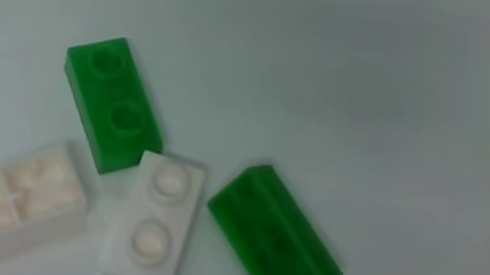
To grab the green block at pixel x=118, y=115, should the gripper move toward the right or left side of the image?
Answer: left
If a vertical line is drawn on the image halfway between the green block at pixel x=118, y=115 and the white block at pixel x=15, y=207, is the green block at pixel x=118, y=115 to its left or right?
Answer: right
